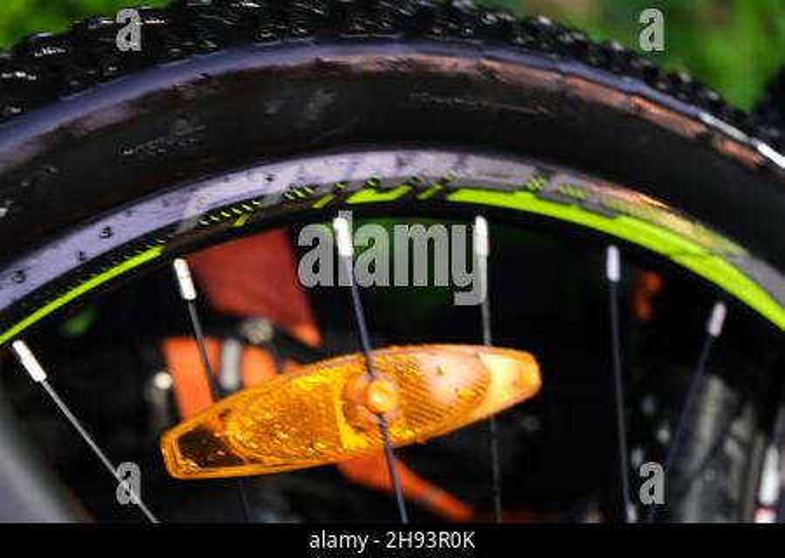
Guess how far the surface at <740, 351> is from the lens. In centimetres, please. Answer in a sentence.
Answer: The surface at <740, 351> is at a depth of 58.4 centimetres.
what depth is the reflector lens at
In centimetres, please. Answer in a sentence.
Answer: The depth of the reflector lens is 51.1 centimetres.
Depth of the silver spoke at <365, 347> from the viewer, in centimetres? Answer in a sentence.
Answer: The range from the camera to the silver spoke at <365, 347> is 51.3 centimetres.
Depth to the surface at <138, 77>, please. In centimetres, please. Answer in a sentence.
Answer: Measured from the camera, the surface at <138, 77> is 46.7 centimetres away.
How far is the surface at <6, 213> from where the picture was taken, in centimetres? Answer in a sentence.
Answer: Along the camera's viewing axis, the surface at <6, 213> is 46.0 centimetres out.
